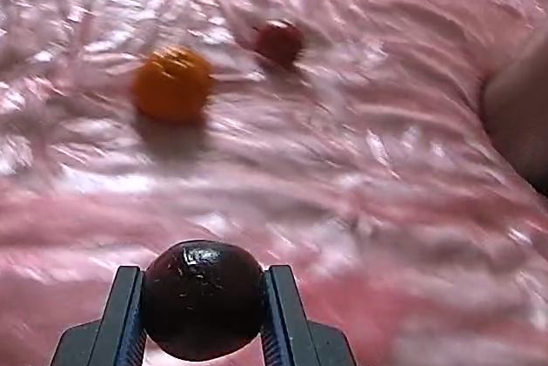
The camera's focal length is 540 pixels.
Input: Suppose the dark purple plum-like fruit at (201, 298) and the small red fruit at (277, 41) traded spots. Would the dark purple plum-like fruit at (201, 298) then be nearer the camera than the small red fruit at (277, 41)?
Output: no
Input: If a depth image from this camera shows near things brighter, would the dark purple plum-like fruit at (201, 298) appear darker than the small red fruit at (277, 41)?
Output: no
